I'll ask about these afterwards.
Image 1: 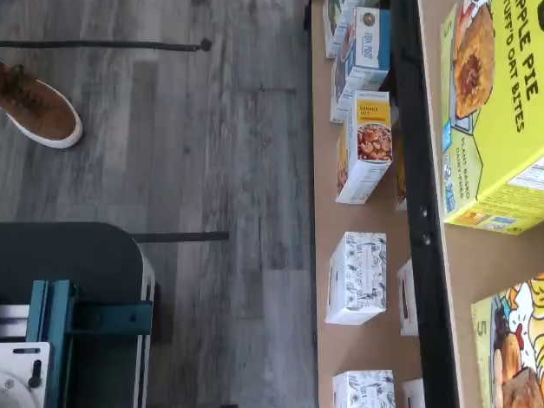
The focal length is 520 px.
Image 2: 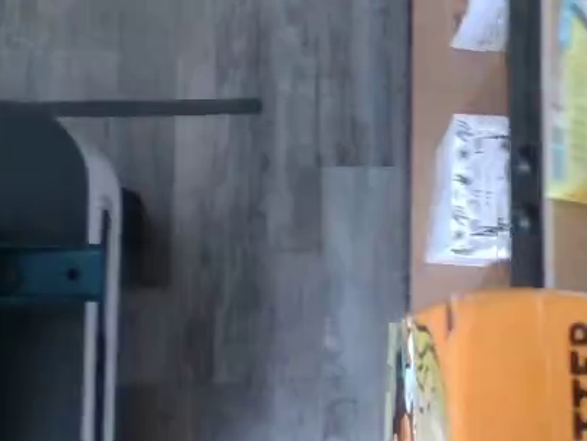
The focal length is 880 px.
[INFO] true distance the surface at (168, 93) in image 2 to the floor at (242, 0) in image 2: 14.2 cm
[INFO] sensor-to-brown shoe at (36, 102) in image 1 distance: 105.4 cm
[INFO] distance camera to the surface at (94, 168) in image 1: 110.9 cm
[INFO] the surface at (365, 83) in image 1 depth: 92.8 cm
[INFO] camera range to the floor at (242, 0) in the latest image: 105.8 cm
